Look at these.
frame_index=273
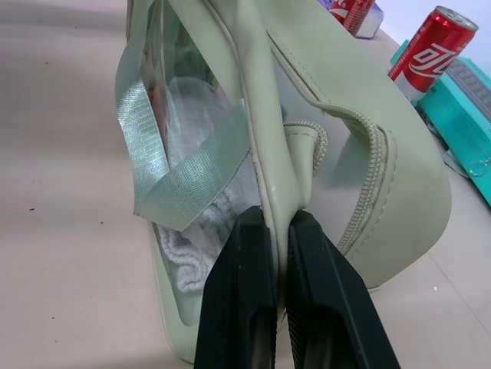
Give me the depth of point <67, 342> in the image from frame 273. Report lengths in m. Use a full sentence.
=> From where the picture was taken, point <67, 342> in the image from frame 273 is about 0.163 m away.
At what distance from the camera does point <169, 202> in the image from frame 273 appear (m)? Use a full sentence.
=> The distance from the camera to point <169, 202> in the image from frame 273 is 0.126 m.
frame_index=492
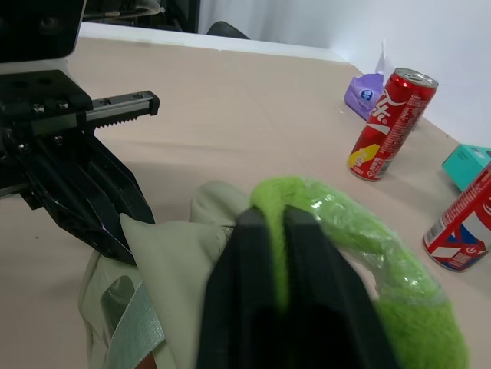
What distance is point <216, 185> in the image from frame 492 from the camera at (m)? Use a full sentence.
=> Looking through the camera, point <216, 185> in the image from frame 492 is about 0.134 m away.
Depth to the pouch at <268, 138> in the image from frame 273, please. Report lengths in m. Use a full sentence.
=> In camera coordinates, the pouch at <268, 138> in the image from frame 273 has a depth of 0.085 m.
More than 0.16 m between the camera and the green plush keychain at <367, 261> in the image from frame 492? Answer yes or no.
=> No.
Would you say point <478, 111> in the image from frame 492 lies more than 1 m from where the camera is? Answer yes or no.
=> No.
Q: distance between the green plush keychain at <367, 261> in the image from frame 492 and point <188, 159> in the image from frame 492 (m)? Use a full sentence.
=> The distance separating the green plush keychain at <367, 261> in the image from frame 492 and point <188, 159> in the image from frame 492 is roughly 0.304 m.
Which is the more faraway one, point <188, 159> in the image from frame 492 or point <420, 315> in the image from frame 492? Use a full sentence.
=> Of point <188, 159> in the image from frame 492 and point <420, 315> in the image from frame 492, the more remote from the camera is point <188, 159> in the image from frame 492.
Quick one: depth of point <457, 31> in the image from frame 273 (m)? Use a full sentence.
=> From the lens, point <457, 31> in the image from frame 273 is about 0.323 m away.
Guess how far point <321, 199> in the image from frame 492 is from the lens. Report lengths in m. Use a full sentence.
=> The camera sees point <321, 199> in the image from frame 492 at a depth of 0.103 m.
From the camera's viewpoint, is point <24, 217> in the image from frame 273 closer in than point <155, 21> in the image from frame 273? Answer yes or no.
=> No.
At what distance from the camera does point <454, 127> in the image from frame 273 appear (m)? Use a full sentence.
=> The z-distance from the camera to point <454, 127> in the image from frame 273 is 0.383 m.
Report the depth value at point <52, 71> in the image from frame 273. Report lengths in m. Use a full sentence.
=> Point <52, 71> in the image from frame 273 sits 0.292 m from the camera.
